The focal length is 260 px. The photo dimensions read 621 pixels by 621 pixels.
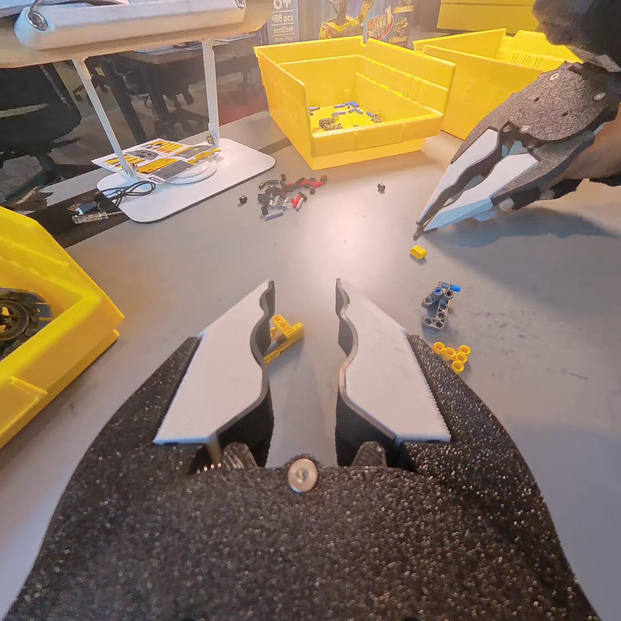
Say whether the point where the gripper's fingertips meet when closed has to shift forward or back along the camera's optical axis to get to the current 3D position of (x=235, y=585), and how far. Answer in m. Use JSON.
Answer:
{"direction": "back", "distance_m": 0.114}

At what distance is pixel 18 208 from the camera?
0.34m

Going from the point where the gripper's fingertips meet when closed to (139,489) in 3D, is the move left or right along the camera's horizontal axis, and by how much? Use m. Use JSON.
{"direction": "left", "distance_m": 0.035}

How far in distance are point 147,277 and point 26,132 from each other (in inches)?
73.23

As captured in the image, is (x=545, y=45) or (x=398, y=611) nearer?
(x=398, y=611)

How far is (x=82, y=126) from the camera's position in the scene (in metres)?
2.47

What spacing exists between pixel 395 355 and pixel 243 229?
269 millimetres

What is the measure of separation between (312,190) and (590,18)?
0.25 meters

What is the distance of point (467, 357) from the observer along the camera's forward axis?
198 millimetres

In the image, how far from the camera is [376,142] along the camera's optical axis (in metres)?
0.37

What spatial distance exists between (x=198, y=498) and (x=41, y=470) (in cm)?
19.3

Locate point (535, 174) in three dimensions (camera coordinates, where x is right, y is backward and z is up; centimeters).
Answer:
(19.0, -22.0, 11.5)

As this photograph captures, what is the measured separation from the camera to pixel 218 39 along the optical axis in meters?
1.36

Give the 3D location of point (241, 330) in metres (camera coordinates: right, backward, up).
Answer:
(-0.026, -0.097, -0.007)

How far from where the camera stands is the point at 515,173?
23.1cm

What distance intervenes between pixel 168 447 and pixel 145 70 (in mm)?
2040

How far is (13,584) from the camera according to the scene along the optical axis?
5.10 inches

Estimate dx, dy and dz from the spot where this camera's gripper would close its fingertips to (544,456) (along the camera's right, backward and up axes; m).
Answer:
(0.141, -0.004, -0.102)

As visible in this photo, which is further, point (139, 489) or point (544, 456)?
point (544, 456)

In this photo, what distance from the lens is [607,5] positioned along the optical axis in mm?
151

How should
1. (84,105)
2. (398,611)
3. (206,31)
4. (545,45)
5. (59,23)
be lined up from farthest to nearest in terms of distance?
1. (84,105)
2. (545,45)
3. (206,31)
4. (59,23)
5. (398,611)

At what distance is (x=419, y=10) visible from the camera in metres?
0.76

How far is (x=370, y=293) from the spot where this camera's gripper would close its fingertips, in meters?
0.10

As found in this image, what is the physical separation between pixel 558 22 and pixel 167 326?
0.35 metres

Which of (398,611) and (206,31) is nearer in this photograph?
(398,611)

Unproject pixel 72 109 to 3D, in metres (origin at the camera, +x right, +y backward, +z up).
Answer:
(-1.352, -1.481, 1.140)

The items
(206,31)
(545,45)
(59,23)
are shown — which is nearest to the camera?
(59,23)
